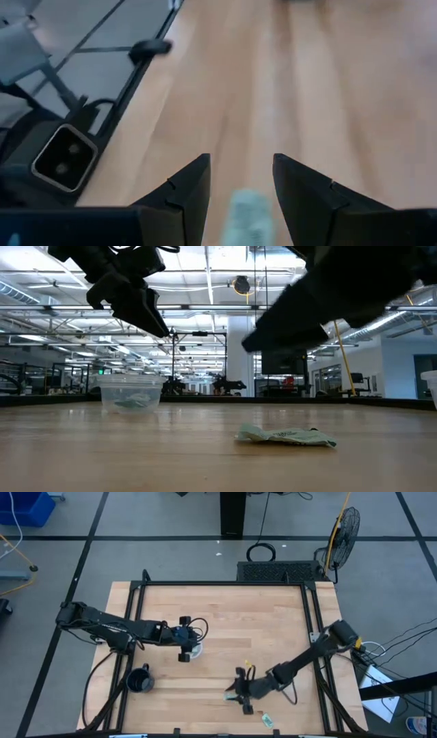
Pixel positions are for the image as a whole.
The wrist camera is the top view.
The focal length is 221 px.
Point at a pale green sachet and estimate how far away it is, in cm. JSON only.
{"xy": [247, 212], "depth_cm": 15.5}
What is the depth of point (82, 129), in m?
0.195
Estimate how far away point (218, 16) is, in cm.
34.2
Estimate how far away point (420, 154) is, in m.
0.162
